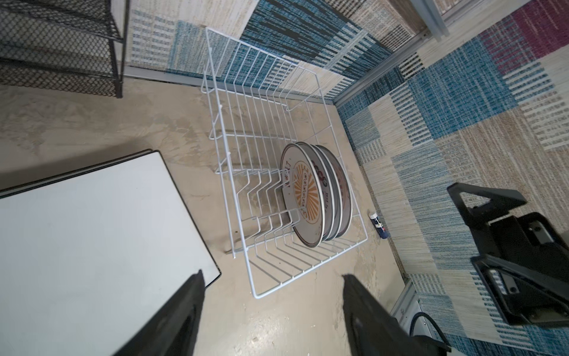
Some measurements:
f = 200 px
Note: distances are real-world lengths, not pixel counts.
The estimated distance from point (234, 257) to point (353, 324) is 33 cm.
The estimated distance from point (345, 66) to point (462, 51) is 33 cm.
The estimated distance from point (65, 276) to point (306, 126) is 63 cm.
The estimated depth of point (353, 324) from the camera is 9 cm.
